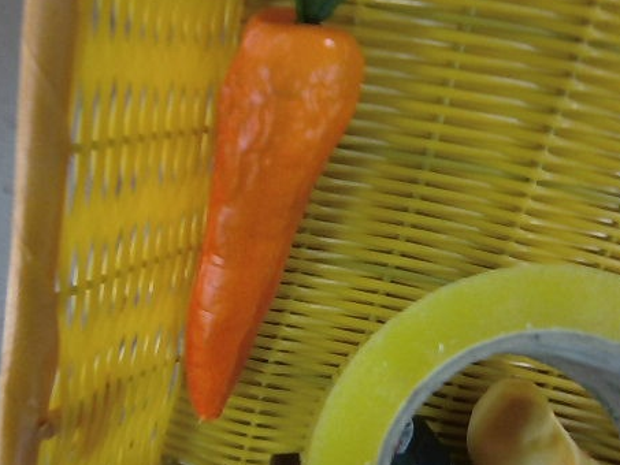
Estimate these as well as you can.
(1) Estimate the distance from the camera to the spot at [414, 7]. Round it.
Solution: about 0.20 metres
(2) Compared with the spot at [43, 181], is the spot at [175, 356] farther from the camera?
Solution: yes
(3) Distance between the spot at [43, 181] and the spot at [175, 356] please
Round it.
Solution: about 0.10 metres
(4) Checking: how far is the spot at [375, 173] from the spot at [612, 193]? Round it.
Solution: about 0.08 metres
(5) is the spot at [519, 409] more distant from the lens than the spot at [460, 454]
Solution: no
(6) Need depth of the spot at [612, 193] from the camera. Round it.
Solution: about 0.21 metres
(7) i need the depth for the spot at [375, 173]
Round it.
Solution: about 0.22 metres
